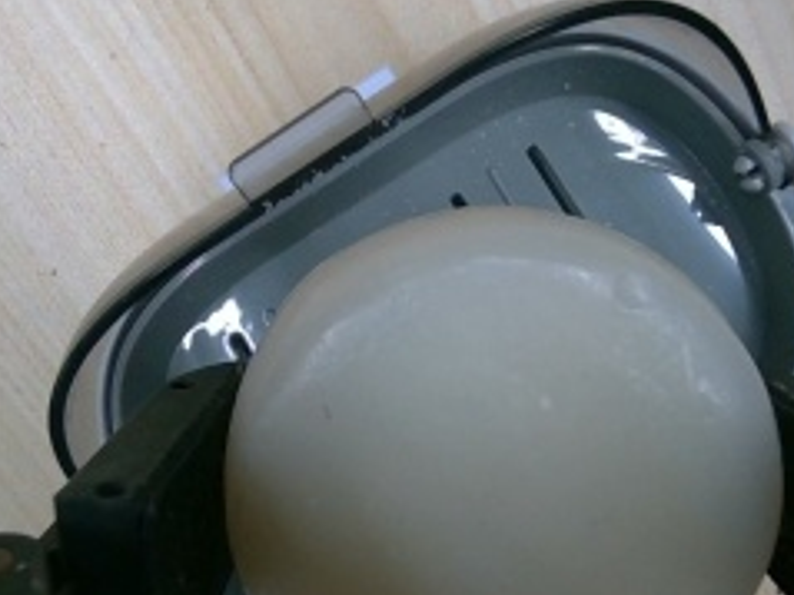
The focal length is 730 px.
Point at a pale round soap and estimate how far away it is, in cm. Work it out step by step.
Position in the image: (506, 463)
Edge pixels: (227, 480), (779, 480)
Size in the image = 779 − 227 = 552 px
Physical size ≈ 6.2 cm
Depth = focal length × physical size / size in the image = 730 × 6.2 / 552 = 8.2 cm
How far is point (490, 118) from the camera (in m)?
0.14
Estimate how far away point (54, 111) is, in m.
0.15
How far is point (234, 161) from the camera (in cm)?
15.3
